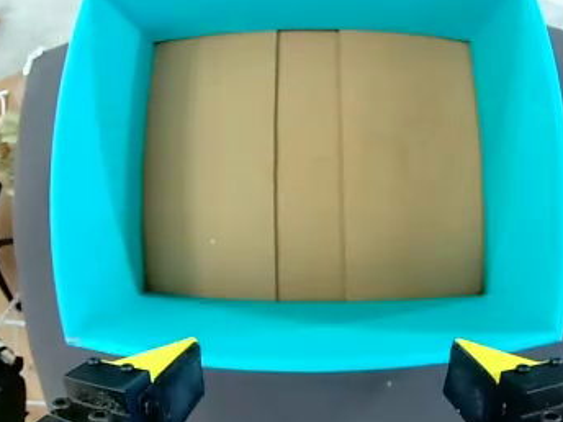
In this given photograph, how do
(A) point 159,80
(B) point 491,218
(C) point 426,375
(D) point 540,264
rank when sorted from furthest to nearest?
(A) point 159,80
(C) point 426,375
(B) point 491,218
(D) point 540,264

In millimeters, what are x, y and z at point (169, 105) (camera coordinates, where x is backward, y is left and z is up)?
(-349, 123, 113)

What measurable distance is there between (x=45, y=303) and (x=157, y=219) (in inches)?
8.86

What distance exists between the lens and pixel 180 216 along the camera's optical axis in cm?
34.7

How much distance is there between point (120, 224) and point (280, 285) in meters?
0.169

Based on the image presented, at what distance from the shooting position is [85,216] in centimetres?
25.8

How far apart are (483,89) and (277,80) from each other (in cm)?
21.1

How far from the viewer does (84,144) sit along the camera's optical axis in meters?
0.255

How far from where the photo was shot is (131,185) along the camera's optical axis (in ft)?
1.096

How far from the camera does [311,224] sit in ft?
1.085

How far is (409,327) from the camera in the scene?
0.793 feet

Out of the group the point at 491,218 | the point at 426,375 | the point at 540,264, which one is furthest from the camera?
the point at 426,375

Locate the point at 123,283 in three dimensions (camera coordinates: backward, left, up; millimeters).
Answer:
(-311, 157, -70)

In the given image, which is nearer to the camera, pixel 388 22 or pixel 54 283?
pixel 388 22

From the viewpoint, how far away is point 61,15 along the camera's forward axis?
4.101 ft

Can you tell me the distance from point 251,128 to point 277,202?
78 mm

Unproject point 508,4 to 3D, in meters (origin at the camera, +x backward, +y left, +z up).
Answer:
(-0.211, -0.188, 0.182)

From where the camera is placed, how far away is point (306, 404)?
0.335m

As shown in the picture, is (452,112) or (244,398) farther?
(244,398)

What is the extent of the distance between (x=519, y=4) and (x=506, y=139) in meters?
0.124

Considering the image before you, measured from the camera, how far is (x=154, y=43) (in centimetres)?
34.9

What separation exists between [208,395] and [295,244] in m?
0.202

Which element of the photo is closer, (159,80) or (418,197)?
(418,197)
